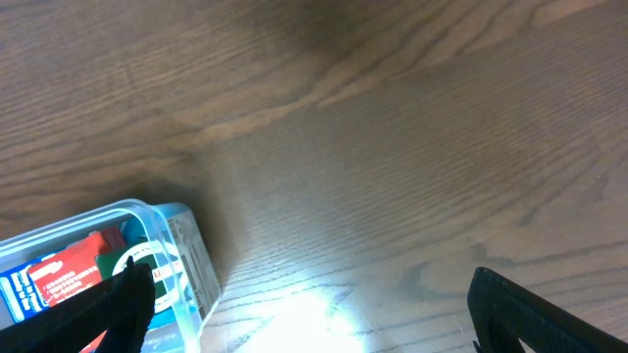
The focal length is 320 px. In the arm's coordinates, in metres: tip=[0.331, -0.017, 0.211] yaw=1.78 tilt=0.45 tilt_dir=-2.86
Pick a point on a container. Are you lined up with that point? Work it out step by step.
Container: at (164, 221)
Going straight down, the gripper lands at: (319, 213)
Error right in the image ≈ -0.118 m
Error up in the image ≈ 0.001 m
Image right, in the arm's axes = (cos(yaw), sin(yaw)) = (cos(1.78), sin(1.78)) = (-0.208, 0.978)
Image up, in the arm's axes = (-sin(yaw), cos(yaw)) = (-0.978, -0.208)
Move = error right × image right + error up × image up = -0.118 × (-0.208, 0.978) + 0.001 × (-0.978, -0.208) = (0.024, -0.116) m
New position = tip + move = (0.331, -0.017) + (0.024, -0.116) = (0.355, -0.133) m
Length of the move = √(0.024² + (-0.116)²) = 0.118 m
Lined up (within 0.02 m)? 0.118 ≥ 0.02, so no
